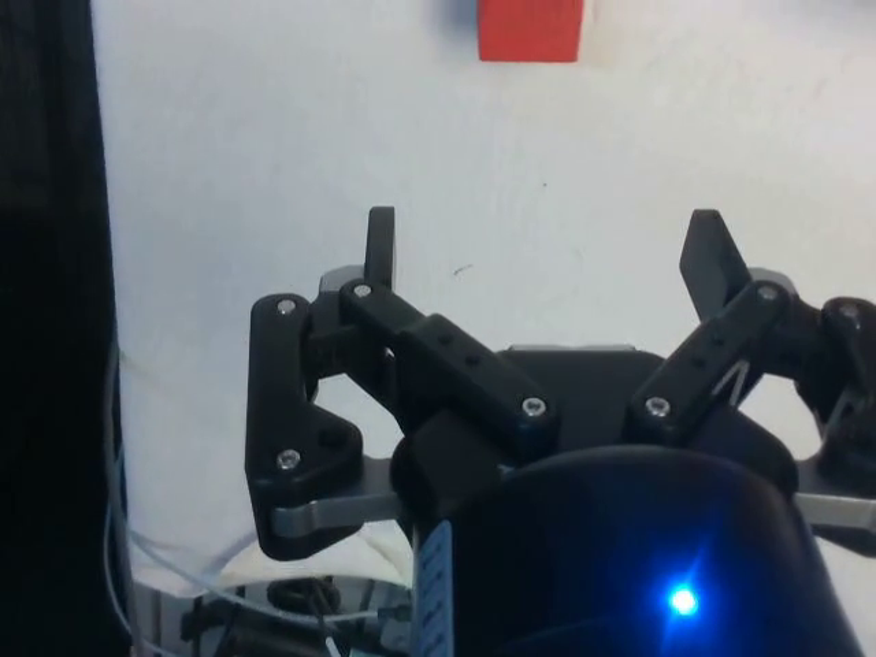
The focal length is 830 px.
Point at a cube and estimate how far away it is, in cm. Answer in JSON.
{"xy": [533, 32], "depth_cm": 40.7}
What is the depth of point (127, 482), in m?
0.707
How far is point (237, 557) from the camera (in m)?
0.760
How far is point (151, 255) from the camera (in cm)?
55.6
